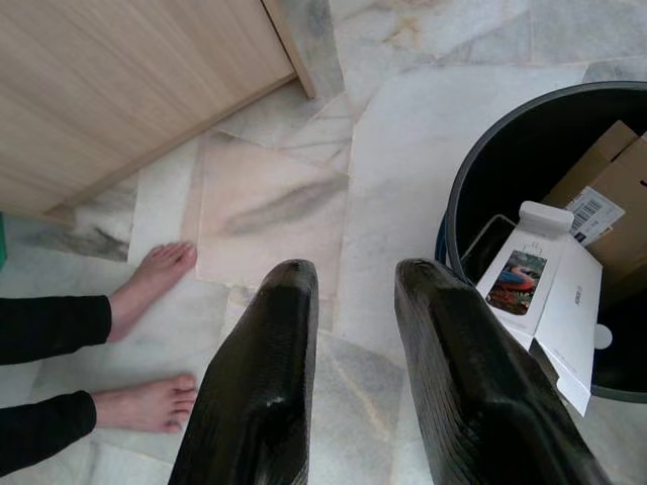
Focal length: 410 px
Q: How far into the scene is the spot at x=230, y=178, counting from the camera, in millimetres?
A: 806 mm
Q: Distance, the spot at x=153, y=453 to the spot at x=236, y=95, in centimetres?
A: 66.4 cm
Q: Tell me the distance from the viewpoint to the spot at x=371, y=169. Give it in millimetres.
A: 740 mm
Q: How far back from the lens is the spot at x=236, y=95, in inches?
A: 29.0 in
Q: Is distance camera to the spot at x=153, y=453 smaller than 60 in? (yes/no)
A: yes
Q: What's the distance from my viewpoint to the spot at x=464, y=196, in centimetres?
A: 43.0 cm
